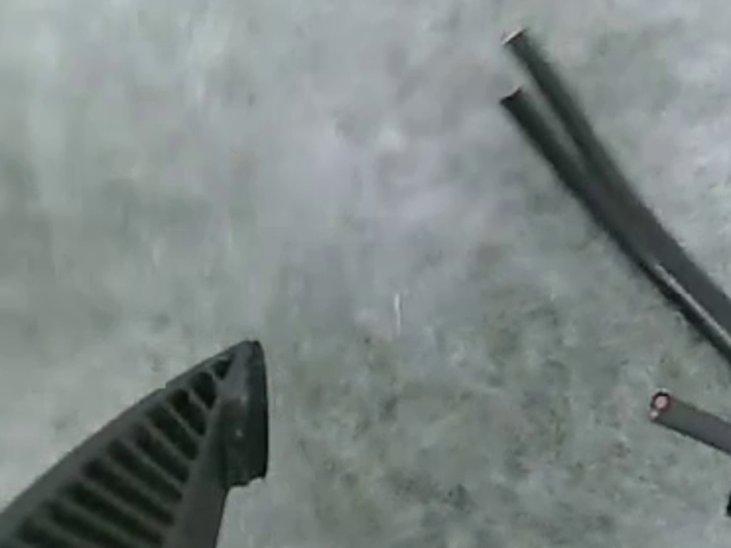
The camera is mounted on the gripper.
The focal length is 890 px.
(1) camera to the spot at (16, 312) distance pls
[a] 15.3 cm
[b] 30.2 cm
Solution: [a] 15.3 cm
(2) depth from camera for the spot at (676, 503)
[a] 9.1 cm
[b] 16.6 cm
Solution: [b] 16.6 cm
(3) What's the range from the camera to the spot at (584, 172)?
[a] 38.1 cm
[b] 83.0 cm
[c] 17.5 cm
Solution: [c] 17.5 cm
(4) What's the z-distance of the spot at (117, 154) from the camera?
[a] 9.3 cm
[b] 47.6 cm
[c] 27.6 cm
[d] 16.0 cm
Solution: [d] 16.0 cm
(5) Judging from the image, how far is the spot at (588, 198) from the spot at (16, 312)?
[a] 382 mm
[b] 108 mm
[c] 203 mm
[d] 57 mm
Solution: [b] 108 mm
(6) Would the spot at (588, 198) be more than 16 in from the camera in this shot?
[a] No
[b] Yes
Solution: [a] No
